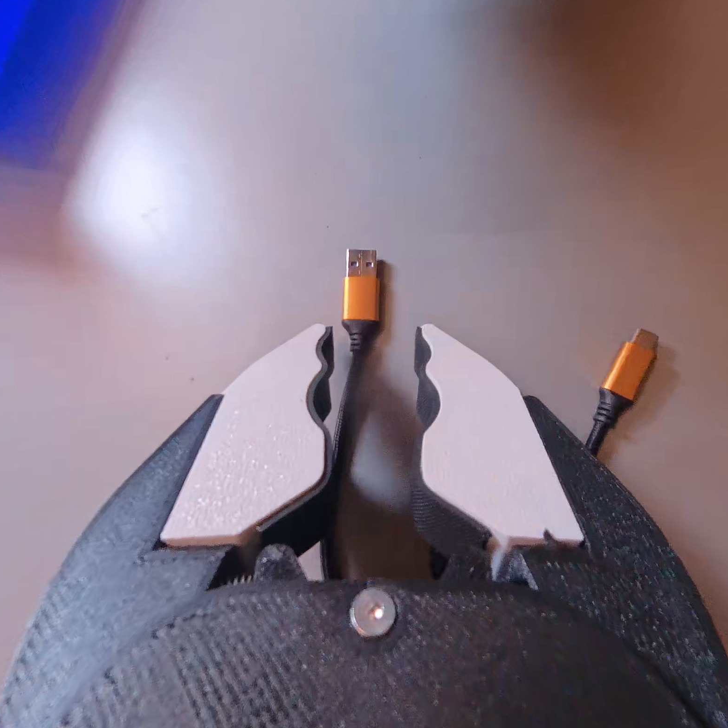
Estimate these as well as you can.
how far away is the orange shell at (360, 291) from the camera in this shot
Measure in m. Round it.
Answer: It's 0.15 metres away.
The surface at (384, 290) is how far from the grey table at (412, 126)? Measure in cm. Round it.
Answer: It's about 8 centimetres.
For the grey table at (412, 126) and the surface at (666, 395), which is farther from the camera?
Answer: The grey table at (412, 126) is deeper.
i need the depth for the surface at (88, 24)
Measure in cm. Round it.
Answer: That's 19 centimetres.
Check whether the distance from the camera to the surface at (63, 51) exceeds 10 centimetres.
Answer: Yep
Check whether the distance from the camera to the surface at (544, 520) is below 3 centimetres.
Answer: Nope
